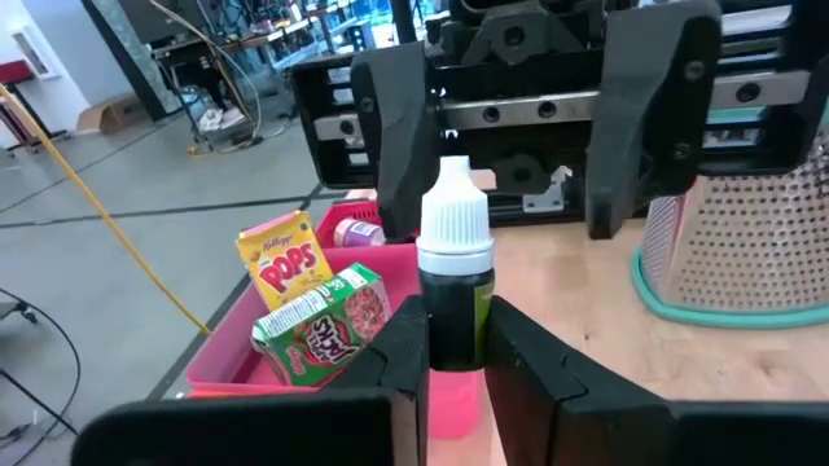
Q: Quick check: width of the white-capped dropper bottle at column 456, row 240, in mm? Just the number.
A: 17
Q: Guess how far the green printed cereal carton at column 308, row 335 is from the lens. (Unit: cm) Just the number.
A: 38
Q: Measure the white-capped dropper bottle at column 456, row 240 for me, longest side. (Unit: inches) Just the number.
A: 2
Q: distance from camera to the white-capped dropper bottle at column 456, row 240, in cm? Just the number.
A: 9
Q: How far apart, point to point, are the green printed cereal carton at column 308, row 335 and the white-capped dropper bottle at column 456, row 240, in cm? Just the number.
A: 32
